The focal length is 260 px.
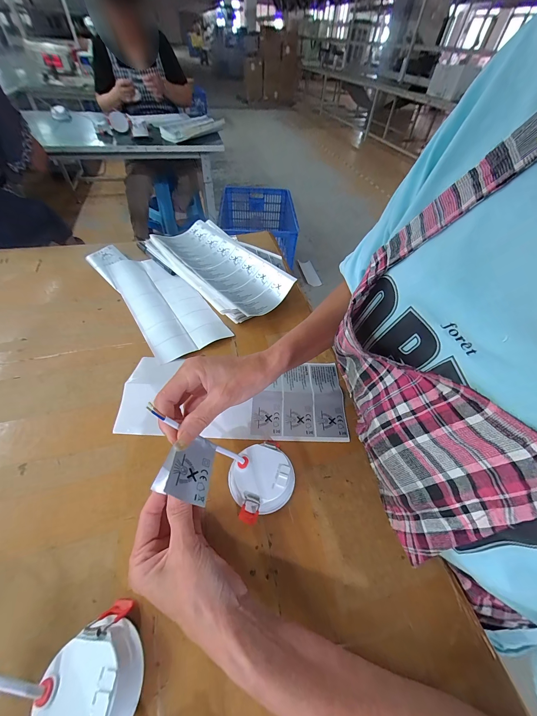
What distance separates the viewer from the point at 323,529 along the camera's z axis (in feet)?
0.897

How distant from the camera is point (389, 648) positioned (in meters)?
0.221

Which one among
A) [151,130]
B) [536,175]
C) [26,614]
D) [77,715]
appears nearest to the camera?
[536,175]

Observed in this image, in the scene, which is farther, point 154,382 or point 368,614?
point 154,382

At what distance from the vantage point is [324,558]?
0.259 m

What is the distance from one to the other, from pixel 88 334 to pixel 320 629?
482 mm

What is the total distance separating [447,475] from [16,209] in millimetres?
1511

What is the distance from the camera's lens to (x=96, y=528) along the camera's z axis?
264 mm

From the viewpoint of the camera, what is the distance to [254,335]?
0.453 meters

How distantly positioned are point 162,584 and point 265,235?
0.702 metres

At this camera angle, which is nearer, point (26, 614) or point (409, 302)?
point (409, 302)

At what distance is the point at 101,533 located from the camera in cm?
26.2

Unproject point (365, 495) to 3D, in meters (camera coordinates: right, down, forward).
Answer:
(0.109, 0.154, 0.295)

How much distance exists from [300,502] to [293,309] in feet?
1.057

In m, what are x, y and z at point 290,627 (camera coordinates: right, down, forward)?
(0.016, 0.206, 0.200)

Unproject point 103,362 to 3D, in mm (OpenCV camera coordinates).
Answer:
(-251, 7, 398)

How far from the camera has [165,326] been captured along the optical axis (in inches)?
17.32

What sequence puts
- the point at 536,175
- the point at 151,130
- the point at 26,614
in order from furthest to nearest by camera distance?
the point at 151,130 > the point at 26,614 > the point at 536,175

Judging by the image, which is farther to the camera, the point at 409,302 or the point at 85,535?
the point at 85,535

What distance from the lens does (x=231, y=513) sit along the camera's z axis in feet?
0.915

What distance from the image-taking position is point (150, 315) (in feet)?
1.483

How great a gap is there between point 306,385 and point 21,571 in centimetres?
34.9

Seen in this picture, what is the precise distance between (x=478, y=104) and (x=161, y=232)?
2.596 m
